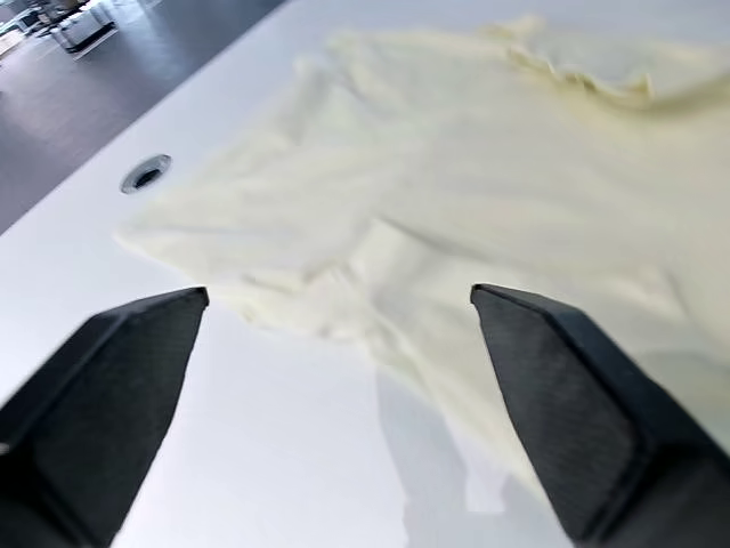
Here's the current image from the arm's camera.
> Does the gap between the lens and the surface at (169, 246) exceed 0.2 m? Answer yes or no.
yes
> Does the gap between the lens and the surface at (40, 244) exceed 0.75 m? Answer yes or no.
no
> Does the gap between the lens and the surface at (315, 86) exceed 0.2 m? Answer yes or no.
yes
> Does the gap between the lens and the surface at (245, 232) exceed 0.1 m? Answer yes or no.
yes
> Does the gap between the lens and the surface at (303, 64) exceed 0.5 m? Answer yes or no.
no
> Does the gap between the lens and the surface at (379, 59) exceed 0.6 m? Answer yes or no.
no
